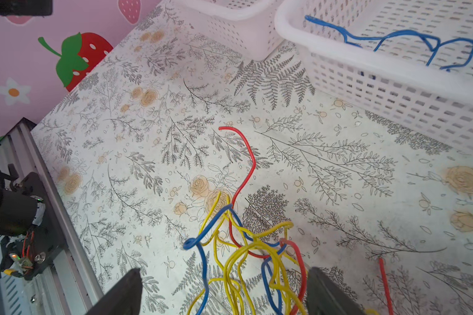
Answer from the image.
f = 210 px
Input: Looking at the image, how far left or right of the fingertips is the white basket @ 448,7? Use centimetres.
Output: Right by 30.0 cm.
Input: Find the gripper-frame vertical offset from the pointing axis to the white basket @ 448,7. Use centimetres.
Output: Up by 13.5 cm.
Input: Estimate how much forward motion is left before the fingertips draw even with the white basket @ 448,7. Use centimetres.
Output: 26.5 cm.
